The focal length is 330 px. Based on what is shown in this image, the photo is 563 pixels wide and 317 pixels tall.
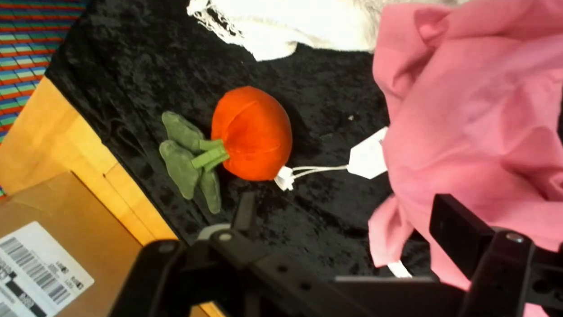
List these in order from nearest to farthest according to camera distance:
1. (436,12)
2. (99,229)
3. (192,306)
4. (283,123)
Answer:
1. (192,306)
2. (436,12)
3. (283,123)
4. (99,229)

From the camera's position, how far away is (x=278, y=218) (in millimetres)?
370

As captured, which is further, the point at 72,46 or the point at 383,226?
the point at 72,46

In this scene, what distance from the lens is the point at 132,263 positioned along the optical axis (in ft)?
1.447

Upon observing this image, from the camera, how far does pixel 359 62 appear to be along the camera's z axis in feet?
0.937

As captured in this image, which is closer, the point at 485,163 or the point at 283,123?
the point at 485,163

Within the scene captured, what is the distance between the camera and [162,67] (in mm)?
357

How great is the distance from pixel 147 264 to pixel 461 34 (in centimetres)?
24.5

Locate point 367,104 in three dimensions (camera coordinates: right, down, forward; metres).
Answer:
(0.077, -0.049, 0.296)

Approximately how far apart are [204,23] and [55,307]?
1.090 feet

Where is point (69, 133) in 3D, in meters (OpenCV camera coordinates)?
(-0.282, -0.033, 0.442)

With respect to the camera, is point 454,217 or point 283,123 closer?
point 454,217

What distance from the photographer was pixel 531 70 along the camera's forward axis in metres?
0.211

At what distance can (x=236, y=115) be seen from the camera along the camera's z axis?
273 mm

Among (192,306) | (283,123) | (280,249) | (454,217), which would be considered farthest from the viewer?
(280,249)

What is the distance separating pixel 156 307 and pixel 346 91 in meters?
0.254

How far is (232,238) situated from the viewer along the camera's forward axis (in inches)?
4.47

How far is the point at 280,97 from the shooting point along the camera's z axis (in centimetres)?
32.2

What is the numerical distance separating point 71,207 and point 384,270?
0.393 metres

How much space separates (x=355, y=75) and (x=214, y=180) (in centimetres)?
16.6

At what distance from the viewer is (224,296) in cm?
11.5

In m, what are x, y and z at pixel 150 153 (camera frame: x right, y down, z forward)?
(-0.158, -0.006, 0.400)
